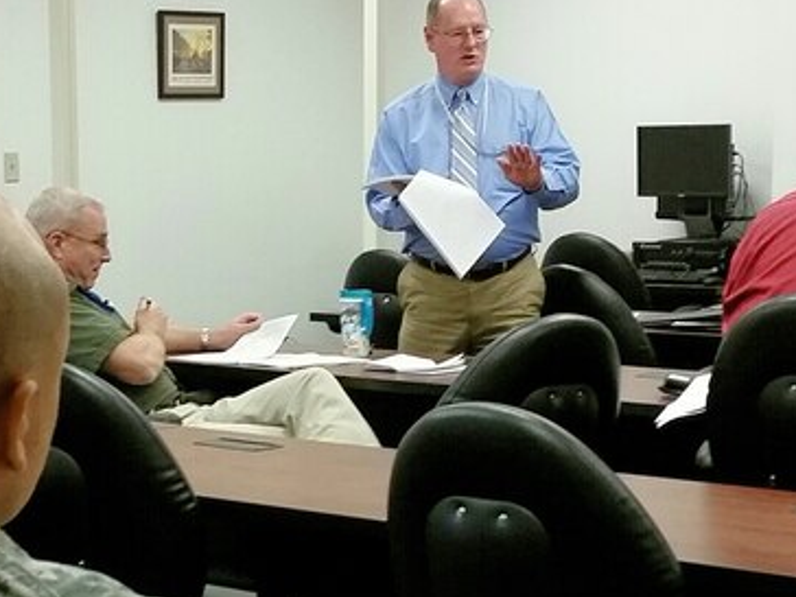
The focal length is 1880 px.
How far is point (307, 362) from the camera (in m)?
4.902
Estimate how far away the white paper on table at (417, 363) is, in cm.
475.4
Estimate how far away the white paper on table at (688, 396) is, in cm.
351.4
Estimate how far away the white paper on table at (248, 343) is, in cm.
497.7
